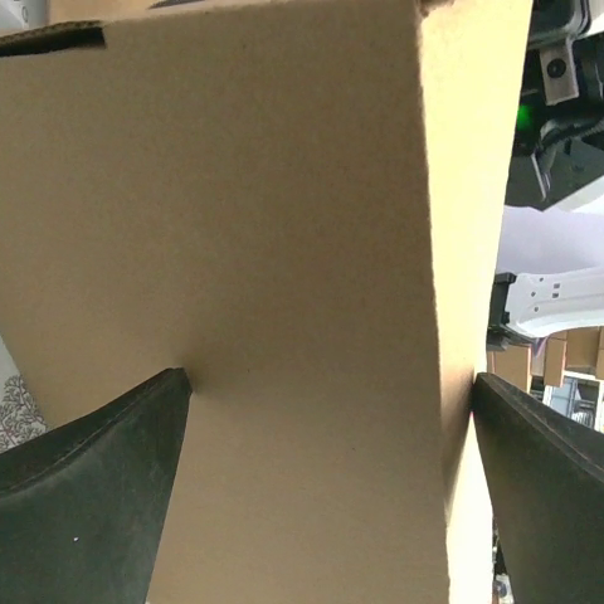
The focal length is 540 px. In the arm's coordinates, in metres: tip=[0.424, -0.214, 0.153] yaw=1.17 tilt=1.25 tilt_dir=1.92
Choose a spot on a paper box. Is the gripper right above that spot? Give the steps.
Paper box: at (212, 169)
Where the gripper would land: (32, 335)
Error right in the picture ≈ -0.041 m, after correcting for the viewing angle (in raw pixels, the point is right of the landing spot)
Error up in the picture ≈ 0.052 m
Picture right, in the arm's axes = (cos(yaw), sin(yaw)) = (cos(1.17), sin(1.17)) = (0.390, 0.921)
Picture up, in the arm's axes = (-sin(yaw), cos(yaw)) = (-0.921, 0.390)
Move = error right × picture right + error up × picture up = -0.041 × (0.390, 0.921) + 0.052 × (-0.921, 0.390) = (-0.064, -0.017) m
Goal = tip + move = (0.424, -0.214) + (-0.064, -0.017) = (0.360, -0.231) m
Length of the move = √((-0.064)² + (-0.017)²) = 0.066 m
Lined up (within 0.02 m)? 0.066 ≥ 0.02, so no
